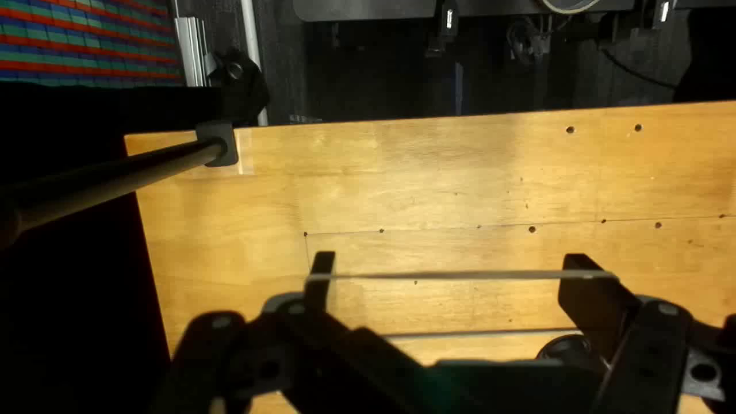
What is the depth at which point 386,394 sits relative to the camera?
3.08 inches

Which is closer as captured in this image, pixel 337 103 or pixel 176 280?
pixel 176 280

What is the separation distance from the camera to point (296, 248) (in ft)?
1.906

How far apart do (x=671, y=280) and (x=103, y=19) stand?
1128 millimetres

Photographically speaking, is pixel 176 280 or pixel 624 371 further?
pixel 176 280

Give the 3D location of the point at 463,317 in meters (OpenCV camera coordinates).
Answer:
(0.130, 0.150, 0.584)

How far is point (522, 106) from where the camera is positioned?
1.342 metres

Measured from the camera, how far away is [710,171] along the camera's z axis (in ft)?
1.725

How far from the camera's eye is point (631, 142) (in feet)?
1.720

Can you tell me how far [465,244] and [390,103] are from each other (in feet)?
2.901

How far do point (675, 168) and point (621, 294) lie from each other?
0.511 m

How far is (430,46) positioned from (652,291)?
1.432 feet

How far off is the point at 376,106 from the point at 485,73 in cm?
35.1

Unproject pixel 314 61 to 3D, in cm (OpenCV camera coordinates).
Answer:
(-17.5, -46.7, 132.7)

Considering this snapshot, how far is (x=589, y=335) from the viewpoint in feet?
0.460

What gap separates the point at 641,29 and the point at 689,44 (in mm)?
1071

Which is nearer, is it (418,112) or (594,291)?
(594,291)

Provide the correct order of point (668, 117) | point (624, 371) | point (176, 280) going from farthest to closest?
point (176, 280)
point (668, 117)
point (624, 371)

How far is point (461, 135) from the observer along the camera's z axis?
0.534 m

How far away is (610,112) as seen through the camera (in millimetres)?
518

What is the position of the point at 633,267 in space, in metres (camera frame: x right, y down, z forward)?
(0.346, 0.077, 0.556)

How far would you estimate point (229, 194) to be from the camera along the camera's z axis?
567mm

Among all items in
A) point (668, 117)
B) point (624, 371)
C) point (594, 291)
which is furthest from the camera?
point (668, 117)
